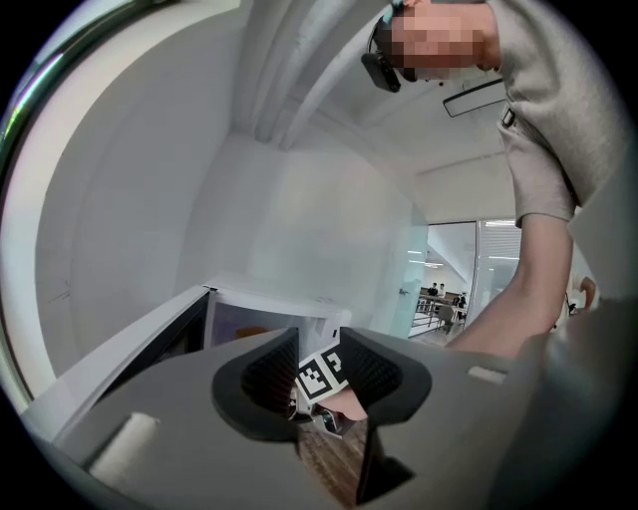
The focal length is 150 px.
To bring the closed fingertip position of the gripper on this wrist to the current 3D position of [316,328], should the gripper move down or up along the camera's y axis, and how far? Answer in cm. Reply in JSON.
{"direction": "down", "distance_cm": 16.4}

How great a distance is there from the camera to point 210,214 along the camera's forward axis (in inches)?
37.73

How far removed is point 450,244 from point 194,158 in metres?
4.43

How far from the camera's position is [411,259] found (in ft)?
6.98

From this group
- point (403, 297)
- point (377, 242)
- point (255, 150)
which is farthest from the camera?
point (403, 297)

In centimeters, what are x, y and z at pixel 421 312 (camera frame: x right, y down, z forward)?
(278.9, 158.7, 348.8)

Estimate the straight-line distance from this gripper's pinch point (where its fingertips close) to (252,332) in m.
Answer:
0.42

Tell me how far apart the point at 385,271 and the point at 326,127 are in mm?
1920

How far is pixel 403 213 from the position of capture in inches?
79.27

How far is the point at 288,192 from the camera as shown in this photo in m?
1.23

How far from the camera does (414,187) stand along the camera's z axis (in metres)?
2.27

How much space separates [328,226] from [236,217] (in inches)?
31.64

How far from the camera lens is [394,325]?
1.97 m

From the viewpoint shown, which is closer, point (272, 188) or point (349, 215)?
point (272, 188)

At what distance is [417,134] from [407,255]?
6.415 feet

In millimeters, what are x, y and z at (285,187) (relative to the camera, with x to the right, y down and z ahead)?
(-284, -571, 1212)

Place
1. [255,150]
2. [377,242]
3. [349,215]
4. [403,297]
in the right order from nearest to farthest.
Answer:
[255,150]
[349,215]
[377,242]
[403,297]

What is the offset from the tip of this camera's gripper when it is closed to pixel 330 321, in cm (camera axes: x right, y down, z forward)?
(2.3, 12.6, 27.1)

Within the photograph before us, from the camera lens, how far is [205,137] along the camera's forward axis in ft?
2.08

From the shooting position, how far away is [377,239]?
5.696 ft

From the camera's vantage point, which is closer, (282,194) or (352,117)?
(282,194)

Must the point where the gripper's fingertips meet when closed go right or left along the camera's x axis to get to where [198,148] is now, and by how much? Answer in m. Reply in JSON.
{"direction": "left", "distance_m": 0.696}

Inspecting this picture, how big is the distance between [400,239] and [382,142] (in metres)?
1.55

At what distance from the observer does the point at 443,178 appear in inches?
86.03

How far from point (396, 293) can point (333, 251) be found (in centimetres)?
122.2

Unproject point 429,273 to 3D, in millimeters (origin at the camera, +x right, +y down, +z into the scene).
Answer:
(3374, 589, 3982)
